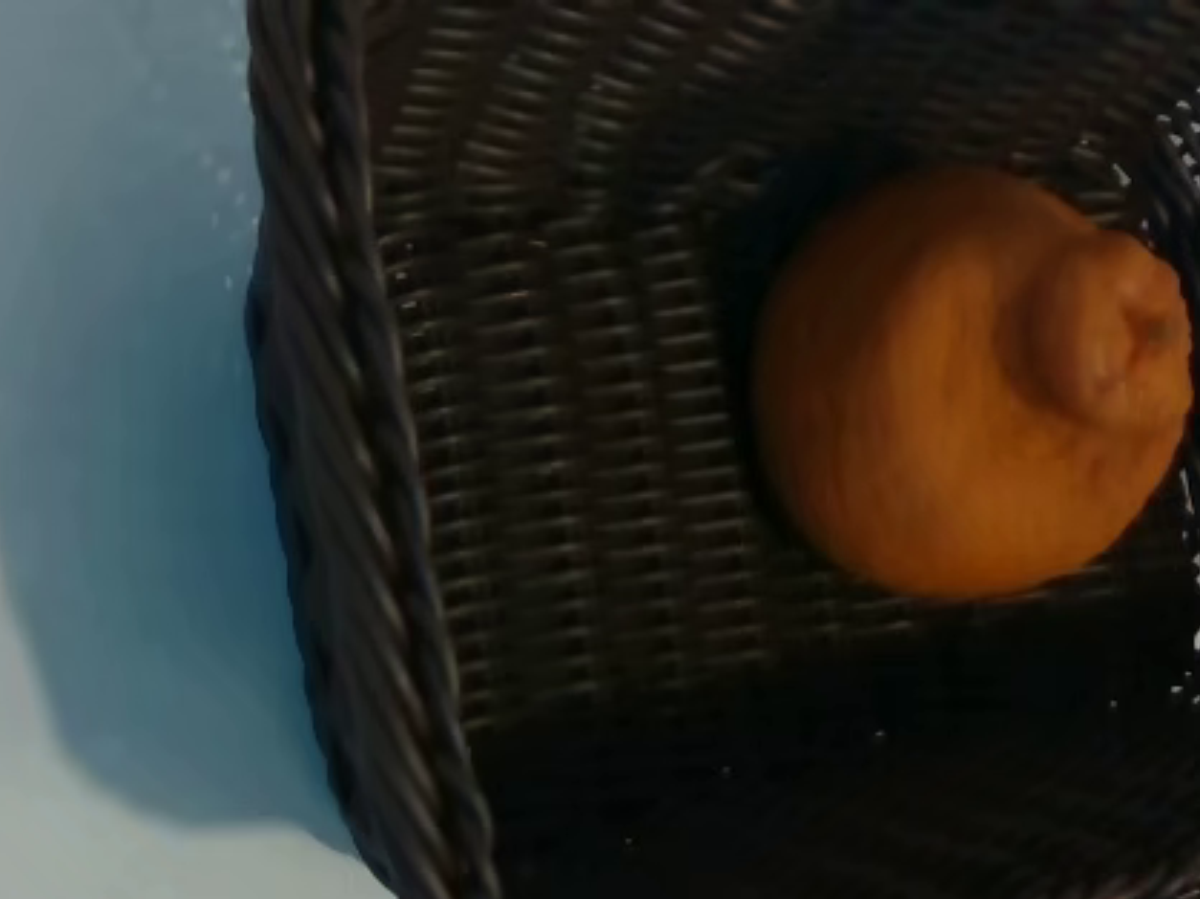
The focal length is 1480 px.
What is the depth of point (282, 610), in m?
0.198
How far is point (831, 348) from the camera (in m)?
0.193
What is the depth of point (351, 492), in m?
0.149
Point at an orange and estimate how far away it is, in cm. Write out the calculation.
Location: (971, 374)
Edge pixels: (776, 285), (1151, 496)
Span in pixels = sqrt((1151 - 776)^2 + (496 - 285)^2) = 430 px
Actual span: about 5.7 cm
Distance = focal length * actual span / span in pixels = 1480 * 5.7 / 430 = 19.6 cm
